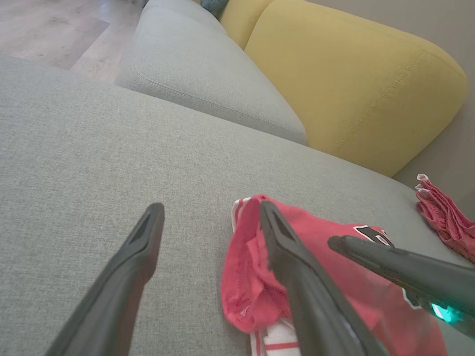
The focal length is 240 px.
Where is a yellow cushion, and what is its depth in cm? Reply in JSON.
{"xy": [371, 84], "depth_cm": 62.6}
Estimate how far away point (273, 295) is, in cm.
17.0
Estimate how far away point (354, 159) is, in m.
0.723
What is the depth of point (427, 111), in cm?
62.1
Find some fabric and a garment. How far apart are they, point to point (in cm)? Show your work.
Fabric: pixel (457, 229), depth ≈ 40.5 cm
Garment: pixel (402, 325), depth ≈ 19.7 cm
Difference in the image plane ≈ 27.7 cm
Depth difference = 40.5 − 19.7 = 20.8 cm
Straight-line distance = √(difference in the image plane² + depth difference²) = √(27.7² + 20.8²) = 34.6 cm
